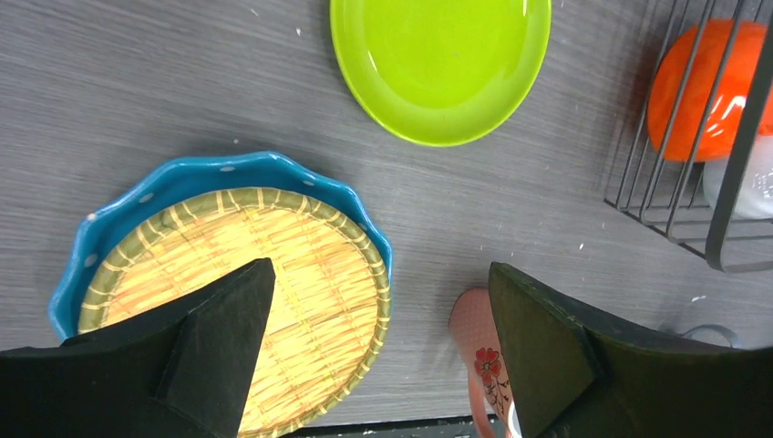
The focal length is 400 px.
Would a gripper nudging the orange bowl located at 720,130 straight to the image's closest side edge push it left or right?
right

If I tell the robot to shift its gripper leftward in the camera frame, will that help it reach the pink floral mug?
no

Measuring the pink floral mug's sideways offset from the gripper along the camera's left-to-right axis, is it negative or positive?
positive

To get the orange bowl located at 720,130 more centred, should the arm rotate the camera a bit right?
yes

